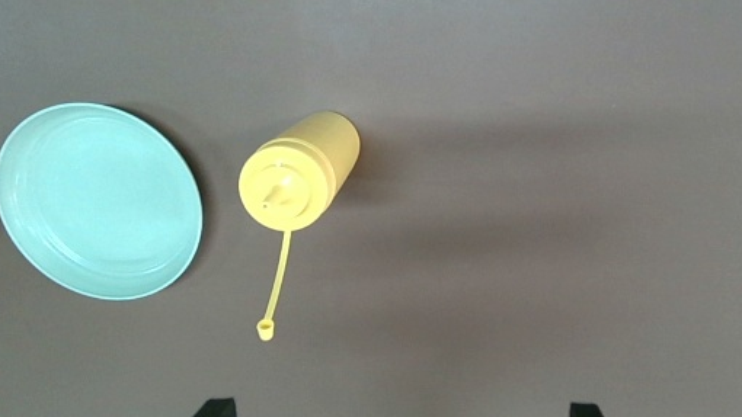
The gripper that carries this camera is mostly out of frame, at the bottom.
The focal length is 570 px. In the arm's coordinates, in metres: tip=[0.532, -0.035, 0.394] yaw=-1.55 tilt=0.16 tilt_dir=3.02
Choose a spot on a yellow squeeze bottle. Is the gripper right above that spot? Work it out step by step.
Yellow squeeze bottle: at (301, 167)
Spot straight below the gripper: (439, 160)
Gap right in the picture ~ -0.088 m
Gap up in the picture ~ 0.027 m
Picture right, in the arm's axes = (cos(yaw), sin(yaw)) = (cos(-1.55), sin(-1.55)) = (0.021, -1.000)
Picture up, in the arm's axes = (-sin(yaw), cos(yaw)) = (1.000, 0.021)
Move = gap right * picture right + gap up * picture up = -0.088 * (0.021, -1.000) + 0.027 * (1.000, 0.021) = (0.025, 0.089) m
Goal = tip + move = (0.532, -0.035) + (0.025, 0.089) = (0.557, 0.054) m
Distance to move = sqrt(0.025**2 + 0.089**2) = 0.092 m
Lined up (within 0.02 m)? 0.092 >= 0.02, so no
